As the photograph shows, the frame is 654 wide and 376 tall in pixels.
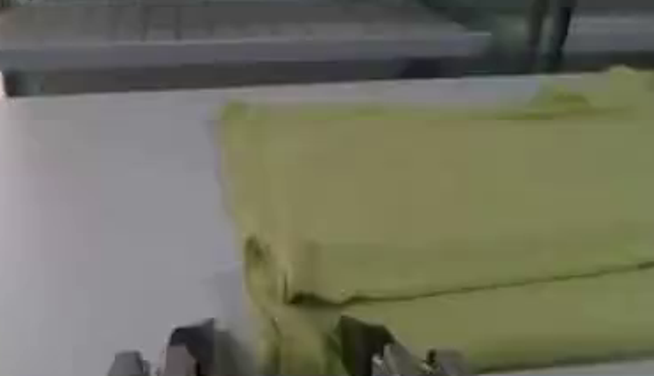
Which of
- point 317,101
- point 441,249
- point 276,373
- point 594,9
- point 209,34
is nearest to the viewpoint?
point 276,373

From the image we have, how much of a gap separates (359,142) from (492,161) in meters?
0.086

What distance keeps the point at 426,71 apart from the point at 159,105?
0.948 meters

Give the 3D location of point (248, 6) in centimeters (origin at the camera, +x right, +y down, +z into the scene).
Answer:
(-16.5, -37.5, 119.3)

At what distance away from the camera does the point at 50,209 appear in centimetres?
30.6

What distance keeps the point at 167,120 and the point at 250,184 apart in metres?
0.127

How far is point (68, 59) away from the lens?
885mm

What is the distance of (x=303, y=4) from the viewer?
1.238 metres

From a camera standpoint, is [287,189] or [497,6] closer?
[287,189]

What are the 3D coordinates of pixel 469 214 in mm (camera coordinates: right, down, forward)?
(76, 15, 334)

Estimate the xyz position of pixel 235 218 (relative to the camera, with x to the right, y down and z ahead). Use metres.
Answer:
(-0.050, 0.016, 0.311)

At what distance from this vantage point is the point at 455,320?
253 millimetres

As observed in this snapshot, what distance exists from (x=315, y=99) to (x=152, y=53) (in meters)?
0.527

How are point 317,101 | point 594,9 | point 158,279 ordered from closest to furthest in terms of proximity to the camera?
point 158,279, point 317,101, point 594,9

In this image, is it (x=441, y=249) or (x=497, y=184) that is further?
(x=497, y=184)

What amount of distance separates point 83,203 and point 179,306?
108 millimetres

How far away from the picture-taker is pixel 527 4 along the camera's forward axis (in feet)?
3.222

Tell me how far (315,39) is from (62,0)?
57.4 cm

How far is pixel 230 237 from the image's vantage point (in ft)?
0.975

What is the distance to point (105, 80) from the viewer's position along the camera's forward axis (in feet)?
4.020

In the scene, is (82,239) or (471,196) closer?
(82,239)

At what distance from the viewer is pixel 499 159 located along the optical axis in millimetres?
400

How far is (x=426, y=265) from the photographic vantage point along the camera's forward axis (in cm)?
28.4
